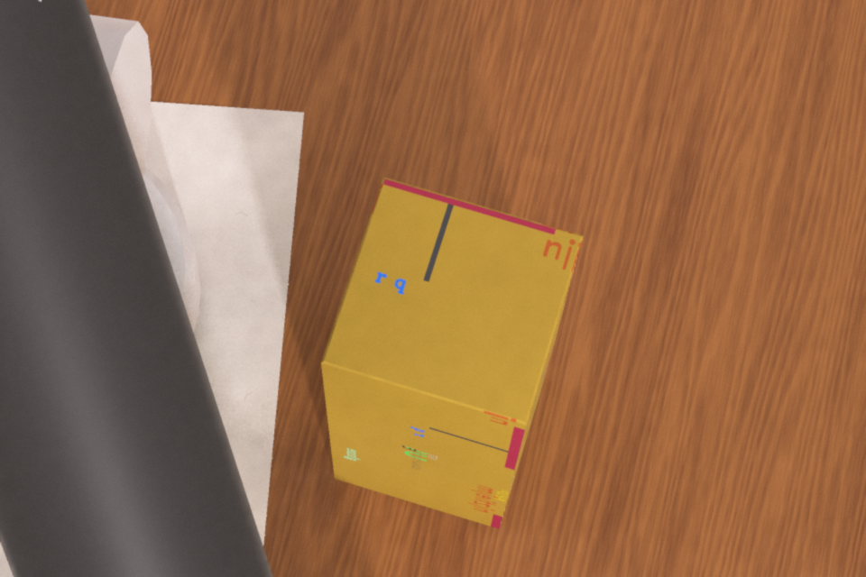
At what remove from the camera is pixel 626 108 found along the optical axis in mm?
964

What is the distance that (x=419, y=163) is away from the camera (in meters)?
0.953

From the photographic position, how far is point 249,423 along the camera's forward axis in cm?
91.4

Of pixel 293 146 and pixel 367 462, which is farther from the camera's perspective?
pixel 293 146

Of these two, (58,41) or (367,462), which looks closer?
(58,41)

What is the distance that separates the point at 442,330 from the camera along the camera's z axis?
732mm

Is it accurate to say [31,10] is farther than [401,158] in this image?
No

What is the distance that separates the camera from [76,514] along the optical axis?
632 mm

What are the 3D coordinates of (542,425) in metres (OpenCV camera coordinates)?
(0.049, 0.061, 0.917)

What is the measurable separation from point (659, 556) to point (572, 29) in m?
0.253

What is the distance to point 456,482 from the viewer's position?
33.13 inches

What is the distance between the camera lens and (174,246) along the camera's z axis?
901 millimetres

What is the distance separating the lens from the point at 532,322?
734mm

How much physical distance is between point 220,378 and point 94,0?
195 millimetres

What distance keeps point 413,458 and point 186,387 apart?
0.644ft

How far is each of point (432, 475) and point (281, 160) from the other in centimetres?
18.7

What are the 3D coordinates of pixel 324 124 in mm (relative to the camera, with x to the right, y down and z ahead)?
(-50, -76, 958)
